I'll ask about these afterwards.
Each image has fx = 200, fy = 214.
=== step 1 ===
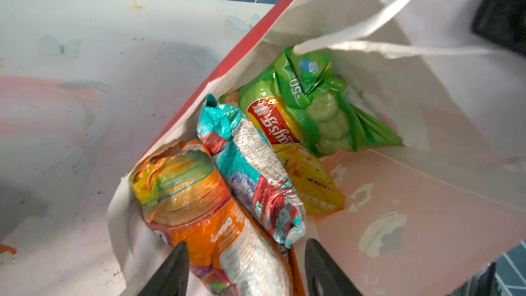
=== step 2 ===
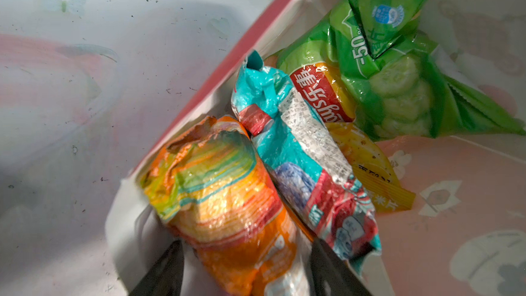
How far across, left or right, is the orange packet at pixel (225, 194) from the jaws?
0.007 meters left
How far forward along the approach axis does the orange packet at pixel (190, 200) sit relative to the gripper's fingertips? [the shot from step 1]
0.027 meters
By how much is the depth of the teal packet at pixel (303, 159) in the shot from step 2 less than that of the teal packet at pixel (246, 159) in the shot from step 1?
0.049 meters
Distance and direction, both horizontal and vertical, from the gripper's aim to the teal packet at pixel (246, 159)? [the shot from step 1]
0.002 meters right, 0.003 meters up
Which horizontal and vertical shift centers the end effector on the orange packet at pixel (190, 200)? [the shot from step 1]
0.031 meters left, 0.003 meters up
